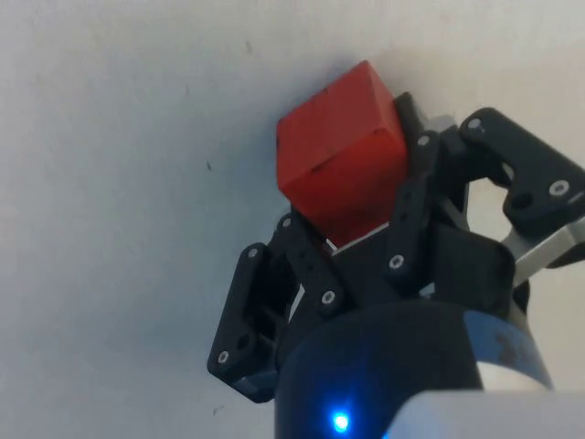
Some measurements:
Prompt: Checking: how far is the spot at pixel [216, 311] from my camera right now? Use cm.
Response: roughly 37.5 cm

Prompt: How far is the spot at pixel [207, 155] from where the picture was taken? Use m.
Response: roughly 0.289 m

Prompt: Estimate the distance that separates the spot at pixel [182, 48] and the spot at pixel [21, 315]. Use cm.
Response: roughly 22.9 cm

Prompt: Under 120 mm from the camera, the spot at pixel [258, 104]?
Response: no

